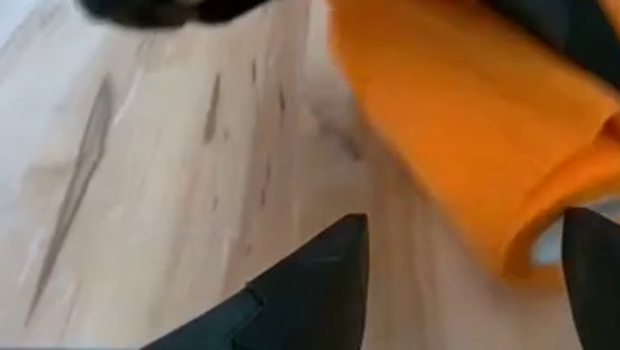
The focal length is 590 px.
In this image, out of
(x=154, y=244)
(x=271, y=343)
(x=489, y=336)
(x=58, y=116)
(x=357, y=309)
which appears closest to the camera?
(x=271, y=343)

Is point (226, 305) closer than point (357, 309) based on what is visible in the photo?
Yes

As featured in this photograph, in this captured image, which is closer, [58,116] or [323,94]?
[323,94]

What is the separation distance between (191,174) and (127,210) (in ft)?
0.066

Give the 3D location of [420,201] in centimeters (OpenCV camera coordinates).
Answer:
(2.9, 0.7, 15.1)

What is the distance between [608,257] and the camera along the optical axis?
79 millimetres

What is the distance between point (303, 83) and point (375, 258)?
79mm

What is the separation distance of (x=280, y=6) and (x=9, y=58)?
114mm

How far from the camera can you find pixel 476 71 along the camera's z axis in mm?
116

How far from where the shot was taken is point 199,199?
175 millimetres

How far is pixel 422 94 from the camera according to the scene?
125 mm

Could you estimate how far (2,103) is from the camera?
0.239 m

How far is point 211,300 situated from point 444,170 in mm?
67

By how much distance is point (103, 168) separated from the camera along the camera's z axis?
195 mm

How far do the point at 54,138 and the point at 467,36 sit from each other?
5.95 inches

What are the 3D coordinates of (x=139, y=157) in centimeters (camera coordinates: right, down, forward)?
(-5.2, -0.6, 19.5)

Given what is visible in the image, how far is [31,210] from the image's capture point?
0.190 metres

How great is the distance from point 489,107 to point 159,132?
0.401ft

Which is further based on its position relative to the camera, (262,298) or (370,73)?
(370,73)

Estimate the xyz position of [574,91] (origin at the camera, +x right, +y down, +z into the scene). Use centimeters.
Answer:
(4.9, -1.5, 10.1)

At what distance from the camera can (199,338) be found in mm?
65

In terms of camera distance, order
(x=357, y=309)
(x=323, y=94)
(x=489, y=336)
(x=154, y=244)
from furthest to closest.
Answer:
(x=323, y=94)
(x=154, y=244)
(x=489, y=336)
(x=357, y=309)

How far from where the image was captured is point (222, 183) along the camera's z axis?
0.176 metres
